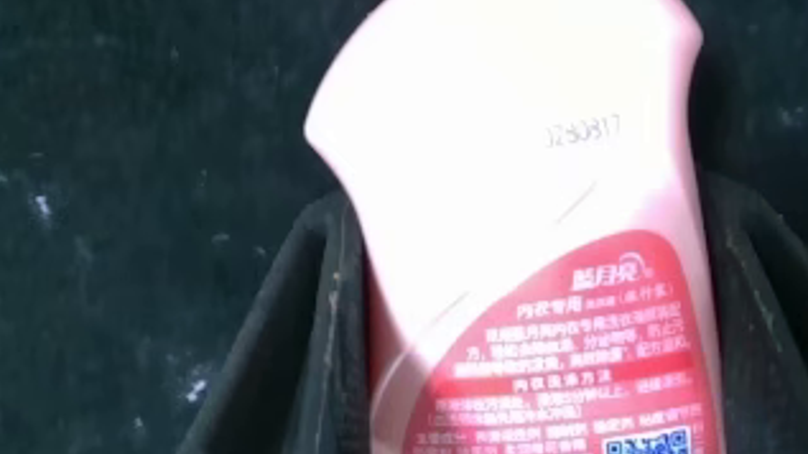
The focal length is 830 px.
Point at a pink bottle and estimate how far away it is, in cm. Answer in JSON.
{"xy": [495, 123], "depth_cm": 9.4}
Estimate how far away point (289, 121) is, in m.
0.122
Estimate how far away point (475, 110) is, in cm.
9.4
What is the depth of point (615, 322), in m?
0.095
